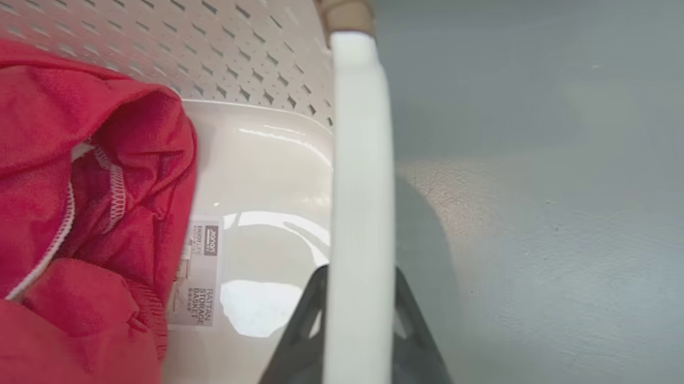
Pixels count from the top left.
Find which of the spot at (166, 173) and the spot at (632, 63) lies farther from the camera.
spot at (166, 173)
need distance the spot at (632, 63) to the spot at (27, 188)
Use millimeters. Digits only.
259
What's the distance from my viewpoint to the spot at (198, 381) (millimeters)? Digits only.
231
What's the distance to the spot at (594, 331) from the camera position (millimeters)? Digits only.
188
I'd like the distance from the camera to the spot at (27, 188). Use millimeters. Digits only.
204
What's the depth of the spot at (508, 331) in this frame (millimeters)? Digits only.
198
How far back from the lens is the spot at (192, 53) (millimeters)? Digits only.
212
